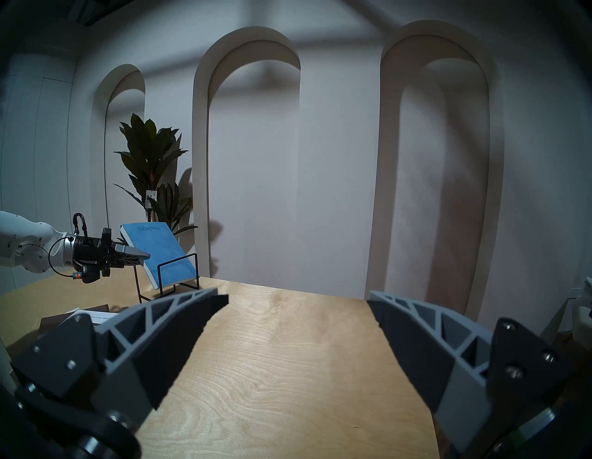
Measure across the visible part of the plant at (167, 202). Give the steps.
Real size ≈ 24.3 cm
Opposite edges: (157, 193), (182, 215)
Apparent size = √((182 − 157)² + (215 − 193)²) = 33 px
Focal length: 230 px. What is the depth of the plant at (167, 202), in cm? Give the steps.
Depth = focal length × real size ÷ apparent size = 230 × 24.3 ÷ 33 = 169.4 cm
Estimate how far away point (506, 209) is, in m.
1.177
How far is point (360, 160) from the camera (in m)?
1.346
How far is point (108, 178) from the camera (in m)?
2.068
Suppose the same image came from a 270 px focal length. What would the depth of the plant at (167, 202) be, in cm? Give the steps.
Depth = focal length × real size ÷ apparent size = 270 × 24.3 ÷ 33 = 198.8 cm
